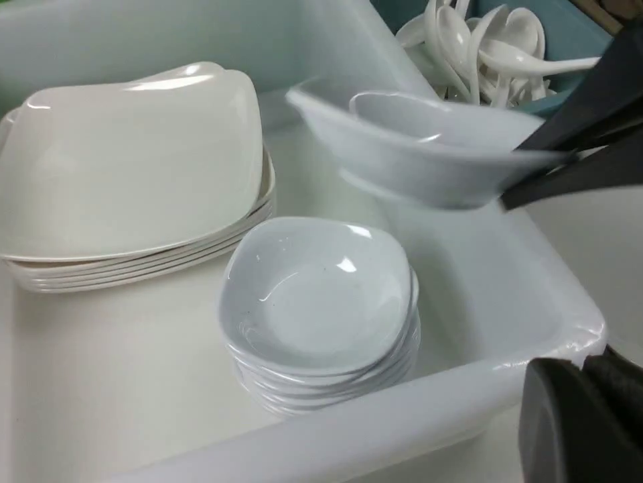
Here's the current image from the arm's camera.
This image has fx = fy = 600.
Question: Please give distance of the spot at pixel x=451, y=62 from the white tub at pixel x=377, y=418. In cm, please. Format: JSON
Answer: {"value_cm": 43.1}

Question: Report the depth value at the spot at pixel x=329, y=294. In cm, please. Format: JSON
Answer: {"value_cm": 42.8}

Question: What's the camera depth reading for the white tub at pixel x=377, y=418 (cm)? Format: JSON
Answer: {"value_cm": 29.1}

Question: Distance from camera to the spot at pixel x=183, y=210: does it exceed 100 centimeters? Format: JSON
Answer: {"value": false}

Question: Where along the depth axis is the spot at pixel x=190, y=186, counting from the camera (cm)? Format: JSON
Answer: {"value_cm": 54.5}

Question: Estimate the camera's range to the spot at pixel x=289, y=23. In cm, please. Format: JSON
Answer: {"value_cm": 65.6}

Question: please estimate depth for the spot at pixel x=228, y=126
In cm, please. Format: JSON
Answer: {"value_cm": 59.3}

